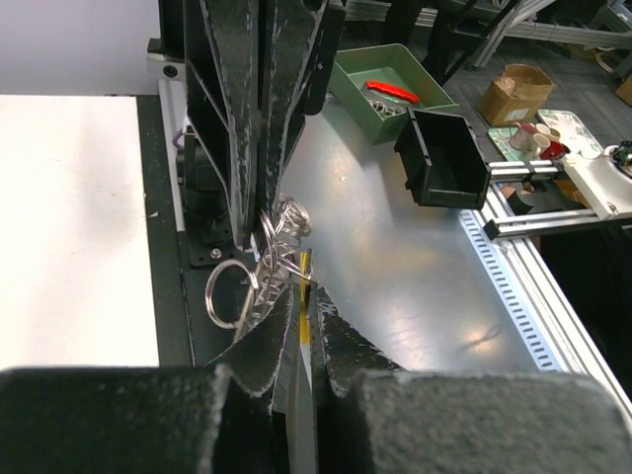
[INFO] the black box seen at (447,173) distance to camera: 78 centimetres
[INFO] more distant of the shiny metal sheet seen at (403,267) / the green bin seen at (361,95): the green bin
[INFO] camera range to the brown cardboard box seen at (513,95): 224 centimetres
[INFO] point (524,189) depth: 82 centimetres
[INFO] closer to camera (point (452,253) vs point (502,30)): point (452,253)
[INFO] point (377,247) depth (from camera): 66 centimetres
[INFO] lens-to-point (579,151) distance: 245 centimetres
